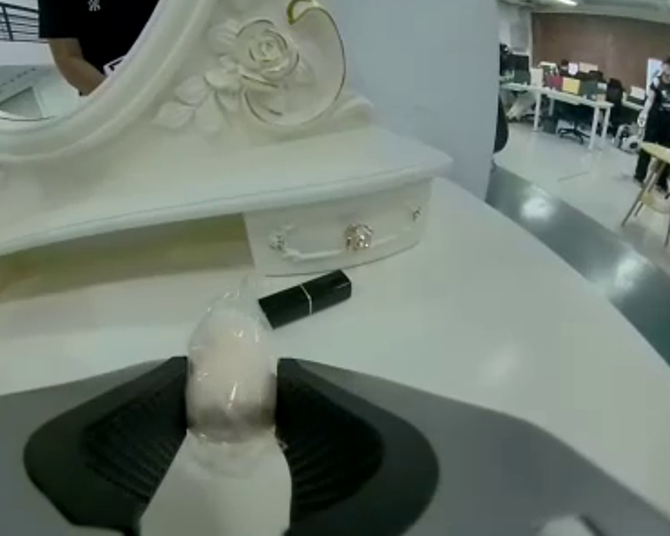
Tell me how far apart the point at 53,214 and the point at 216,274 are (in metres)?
0.184

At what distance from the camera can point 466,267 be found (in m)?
0.258

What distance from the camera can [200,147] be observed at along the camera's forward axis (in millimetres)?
254

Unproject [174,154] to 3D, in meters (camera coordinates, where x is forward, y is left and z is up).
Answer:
(0.248, 0.170, 0.125)

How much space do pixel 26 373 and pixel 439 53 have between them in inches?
23.11

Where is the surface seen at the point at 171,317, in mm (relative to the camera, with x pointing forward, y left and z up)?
(208, 137, -48)

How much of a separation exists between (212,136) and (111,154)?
12.1 centimetres

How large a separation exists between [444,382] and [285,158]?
0.217 m

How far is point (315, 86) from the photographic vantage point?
254mm

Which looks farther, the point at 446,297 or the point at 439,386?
the point at 446,297

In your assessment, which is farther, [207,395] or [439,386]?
[439,386]

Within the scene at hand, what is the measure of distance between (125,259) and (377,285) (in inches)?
10.98

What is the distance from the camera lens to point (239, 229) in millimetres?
303

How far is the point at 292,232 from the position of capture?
221 mm

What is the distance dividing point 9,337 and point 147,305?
17.2 cm

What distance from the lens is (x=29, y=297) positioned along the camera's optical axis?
195mm

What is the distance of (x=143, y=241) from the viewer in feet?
0.928

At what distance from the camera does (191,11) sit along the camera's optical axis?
161 millimetres

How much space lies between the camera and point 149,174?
24.4 cm

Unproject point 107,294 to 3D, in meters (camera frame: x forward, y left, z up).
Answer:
(0.219, 0.229, -0.036)

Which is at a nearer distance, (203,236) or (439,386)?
(439,386)
